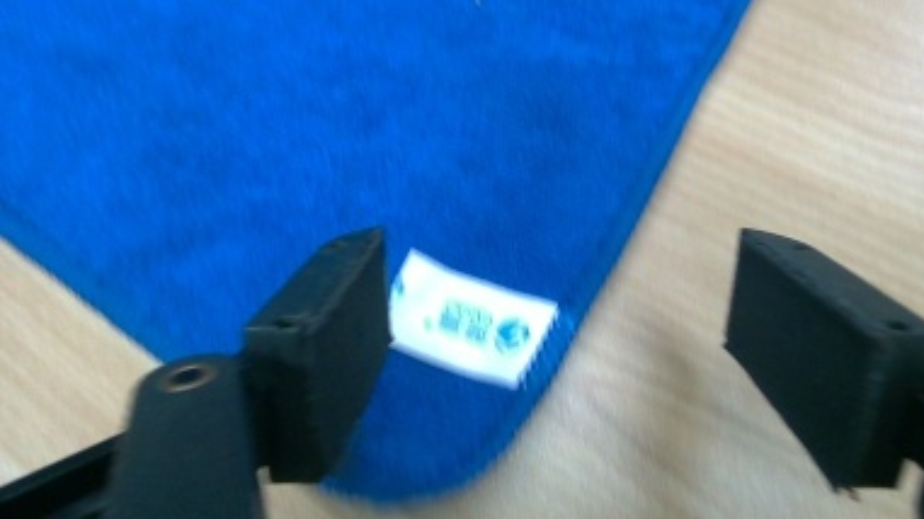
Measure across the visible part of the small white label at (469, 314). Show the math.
Real size ≈ 2.2 cm
Edge pixels: (448, 371), (482, 282)
Apparent size = √((482 − 448)² + (371 − 282)²) = 95 px
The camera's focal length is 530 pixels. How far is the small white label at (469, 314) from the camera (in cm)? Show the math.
Depth = focal length × real size ÷ apparent size = 530 × 2.2 ÷ 95 = 12.3 cm
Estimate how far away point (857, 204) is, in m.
0.14
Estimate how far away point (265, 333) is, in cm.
6.3
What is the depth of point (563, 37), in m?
0.16
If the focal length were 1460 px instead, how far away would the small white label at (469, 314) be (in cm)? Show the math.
Depth = focal length × real size ÷ apparent size = 1460 × 2.2 ÷ 95 = 33.8 cm
